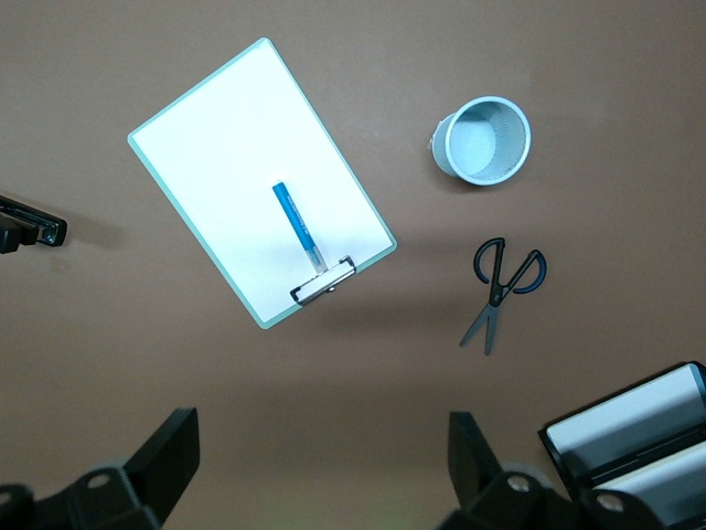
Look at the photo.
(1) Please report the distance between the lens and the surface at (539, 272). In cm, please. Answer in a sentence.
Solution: The surface at (539, 272) is at a depth of 56.9 centimetres.
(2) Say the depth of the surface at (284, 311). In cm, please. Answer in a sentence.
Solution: The estimated depth of the surface at (284, 311) from the camera is 58.9 centimetres.
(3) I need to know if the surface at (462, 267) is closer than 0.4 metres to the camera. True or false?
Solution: False.
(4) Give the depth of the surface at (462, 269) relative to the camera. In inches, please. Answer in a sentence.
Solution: Seen from the camera, the surface at (462, 269) lies at a depth of 22.6 inches.
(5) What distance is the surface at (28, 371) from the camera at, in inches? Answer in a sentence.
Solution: The distance from the camera to the surface at (28, 371) is 24.3 inches.
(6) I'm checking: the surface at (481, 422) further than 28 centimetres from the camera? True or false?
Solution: True.
